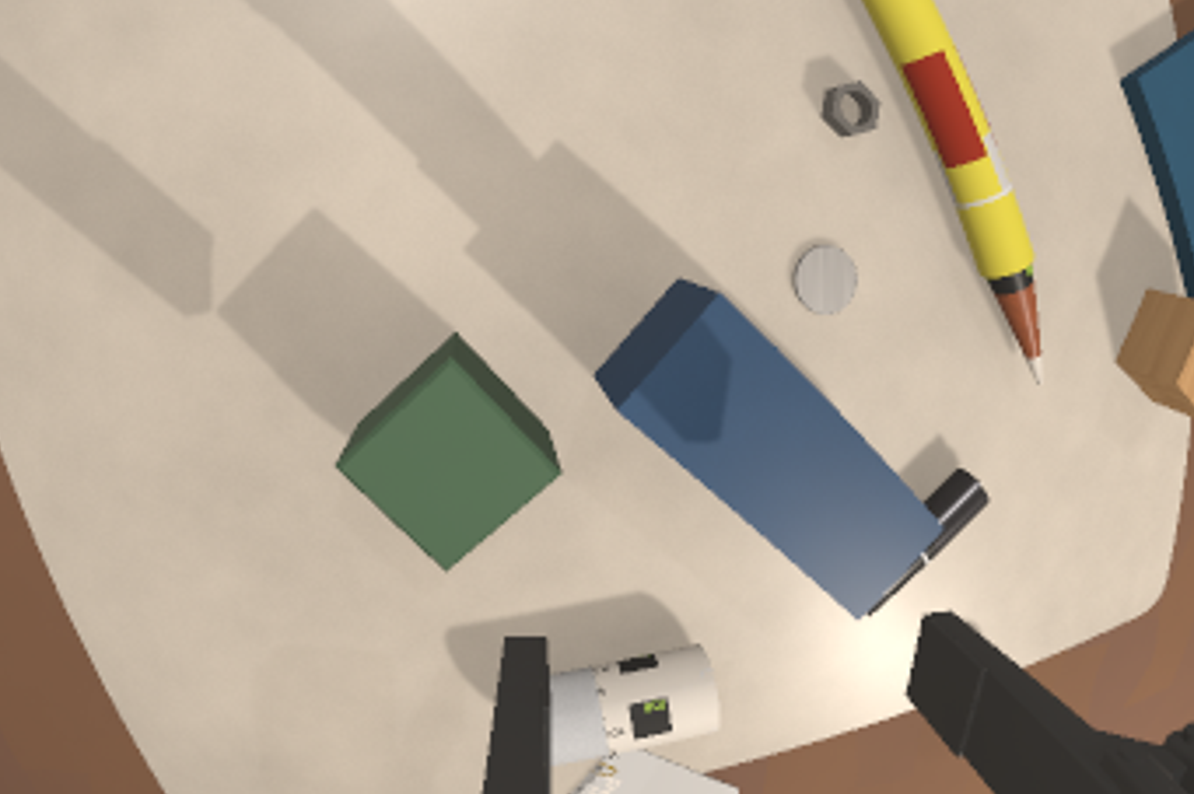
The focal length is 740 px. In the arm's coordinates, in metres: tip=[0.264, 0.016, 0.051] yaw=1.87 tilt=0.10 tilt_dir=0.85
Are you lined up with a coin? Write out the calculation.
Coin: pixel (824, 278)
Spot straight below the gripper: (656, 513)
Offset right in the image ≈ 0.042 m
Offset up in the image ≈ 0.064 m
Image right, in the arm's axes = (cos(yaw), sin(yaw)) = (cos(1.87), sin(1.87)) = (-0.295, 0.956)
Image up, in the arm's axes = (-sin(yaw), cos(yaw)) = (-0.956, -0.295)
Move = offset right · image right + offset up · image up = 0.042 · (-0.295, 0.956) + 0.064 · (-0.956, -0.295) = (-0.074, 0.021) m
Goal = tip + move = (0.264, 0.016) + (-0.074, 0.021) = (0.190, 0.037) m
Length of the move = √((-0.074)² + 0.021²) = 0.077 m
Lined up (within 0.02 m)? 0.077 ≥ 0.02, so no
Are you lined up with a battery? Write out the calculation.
Battery: pixel (632, 704)
Spot straight below the gripper: (656, 513)
Offset right in the image ≈ -0.008 m
Offset up in the image ≈ -0.044 m
Image right, in the arm's axes = (cos(yaw), sin(yaw)) = (cos(1.87), sin(1.87)) = (-0.295, 0.956)
Image up, in the arm's axes = (-sin(yaw), cos(yaw)) = (-0.956, -0.295)
Move = offset right · image right + offset up · image up = -0.008 · (-0.295, 0.956) + (-0.044) · (-0.956, -0.295) = (0.044, 0.005) m
Goal = tip + move = (0.264, 0.016) + (0.044, 0.005) = (0.308, 0.021) m
Length of the move = √(0.044² + 0.005²) = 0.044 m
Lined up (within 0.02 m)? 0.044 ≥ 0.02, so no
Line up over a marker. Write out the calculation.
Marker: pixel (936, 96)
Spot straight below the gripper: (656, 513)
Offset right in the image ≈ 0.066 m
Offset up in the image ≈ 0.113 m
Image right, in the arm's axes = (cos(yaw), sin(yaw)) = (cos(1.87), sin(1.87)) = (-0.295, 0.956)
Image up, in the arm's axes = (-sin(yaw), cos(yaw)) = (-0.956, -0.295)
Move = offset right · image right + offset up · image up = 0.066 · (-0.295, 0.956) + 0.113 · (-0.956, -0.295) = (-0.127, 0.030) m
Goal = tip + move = (0.264, 0.016) + (-0.127, 0.030) = (0.137, 0.046) m
Length of the move = √((-0.127)² + 0.030²) = 0.130 m
Lined up already (within 0.02 m)? 0.130 ≥ 0.02, so no
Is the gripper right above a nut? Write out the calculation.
Nut: pixel (863, 110)
Spot straight below the gripper: (656, 513)
Offset right in the image ≈ 0.051 m
Offset up in the image ≈ 0.109 m
Image right, in the arm's axes = (cos(yaw), sin(yaw)) = (cos(1.87), sin(1.87)) = (-0.295, 0.956)
Image up, in the arm's axes = (-sin(yaw), cos(yaw)) = (-0.956, -0.295)
Move = offset right · image right + offset up · image up = 0.051 · (-0.295, 0.956) + 0.109 · (-0.956, -0.295) = (-0.119, 0.017) m
Goal = tip + move = (0.264, 0.016) + (-0.119, 0.017) = (0.145, 0.033) m
Length of the move = √((-0.119)² + 0.017²) = 0.120 m
Lined up (within 0.02 m)? 0.120 ≥ 0.02, so no
